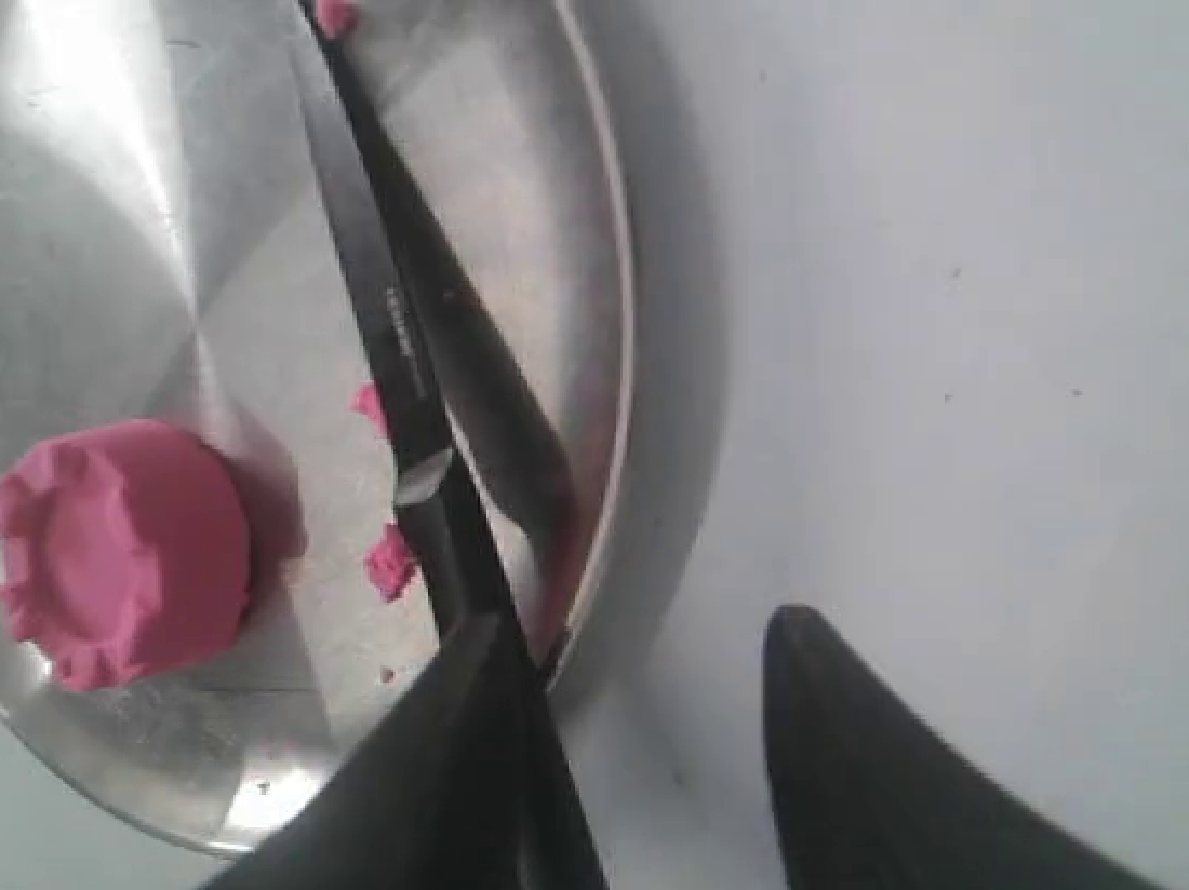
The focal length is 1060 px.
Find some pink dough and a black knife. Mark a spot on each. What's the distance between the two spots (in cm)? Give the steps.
Pink dough: pixel (122, 551), depth ≈ 25.2 cm
Black knife: pixel (390, 348), depth ≈ 23.1 cm
Gap across the image ≈ 8.1 cm
Depth gap = 25.2 - 23.1 = 2.1 cm
Straight-line distance = sqrt(gap across the image^2 + depth gap^2) = sqrt(8.1^2 + 2.1^2) = 8.4 cm
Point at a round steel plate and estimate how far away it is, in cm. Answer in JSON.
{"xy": [100, 176], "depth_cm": 28.2}
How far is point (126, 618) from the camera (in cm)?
25.1
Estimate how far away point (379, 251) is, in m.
0.230
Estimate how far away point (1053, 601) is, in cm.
18.4
